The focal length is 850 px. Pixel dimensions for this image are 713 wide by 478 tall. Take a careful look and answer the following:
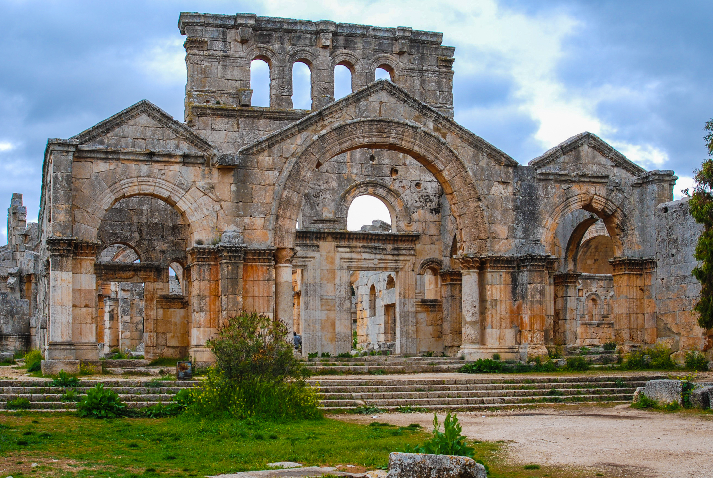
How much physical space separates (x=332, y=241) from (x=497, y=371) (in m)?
7.89

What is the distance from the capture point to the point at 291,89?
27.3 meters

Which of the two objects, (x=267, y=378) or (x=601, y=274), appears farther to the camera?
(x=601, y=274)

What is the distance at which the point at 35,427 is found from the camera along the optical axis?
12430 mm

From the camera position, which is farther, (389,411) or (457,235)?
(457,235)

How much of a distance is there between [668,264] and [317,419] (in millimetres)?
12699

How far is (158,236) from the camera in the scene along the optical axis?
2528 cm

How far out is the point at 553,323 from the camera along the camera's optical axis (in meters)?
26.0

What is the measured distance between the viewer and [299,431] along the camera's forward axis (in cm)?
1219

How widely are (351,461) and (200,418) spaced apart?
12.7ft

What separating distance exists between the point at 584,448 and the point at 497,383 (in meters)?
6.66

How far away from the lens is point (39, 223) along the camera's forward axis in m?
27.5

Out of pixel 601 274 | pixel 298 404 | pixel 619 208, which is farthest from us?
pixel 601 274

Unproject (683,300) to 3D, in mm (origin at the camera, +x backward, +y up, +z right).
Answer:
(-21766, -1583, 8402)

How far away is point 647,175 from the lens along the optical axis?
23312 mm

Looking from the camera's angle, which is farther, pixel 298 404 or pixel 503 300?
pixel 503 300

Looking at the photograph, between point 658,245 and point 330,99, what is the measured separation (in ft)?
36.2

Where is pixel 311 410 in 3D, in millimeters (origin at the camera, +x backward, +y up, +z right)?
(-13609, -2756, -729)

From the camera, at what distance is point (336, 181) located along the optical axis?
1050 inches

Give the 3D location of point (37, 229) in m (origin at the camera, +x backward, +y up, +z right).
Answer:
(-31.28, 0.37, -11.78)

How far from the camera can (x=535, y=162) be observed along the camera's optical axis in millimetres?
22688

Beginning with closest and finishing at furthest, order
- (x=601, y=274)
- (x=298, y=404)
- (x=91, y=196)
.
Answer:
1. (x=298, y=404)
2. (x=91, y=196)
3. (x=601, y=274)

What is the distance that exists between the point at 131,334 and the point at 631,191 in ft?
58.5
